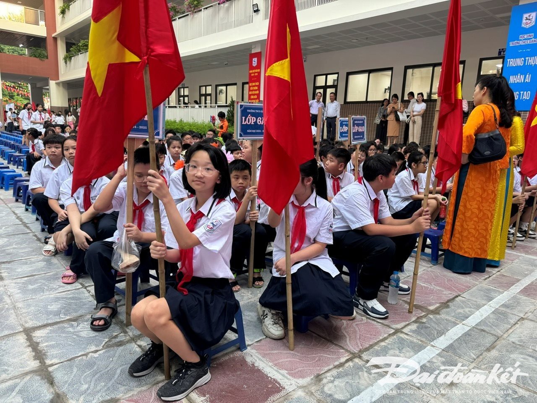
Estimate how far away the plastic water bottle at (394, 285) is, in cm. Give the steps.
Edges: (395, 271), (392, 304)
Actual size ≈ 30.2 cm
Size in pixels = √((395 - 392)² + (304 - 271)²) = 33 px
Focal length ≈ 370 px
Distance = focal length × actual size / size in pixels = 370 × 30.2 / 33 = 338.6 cm
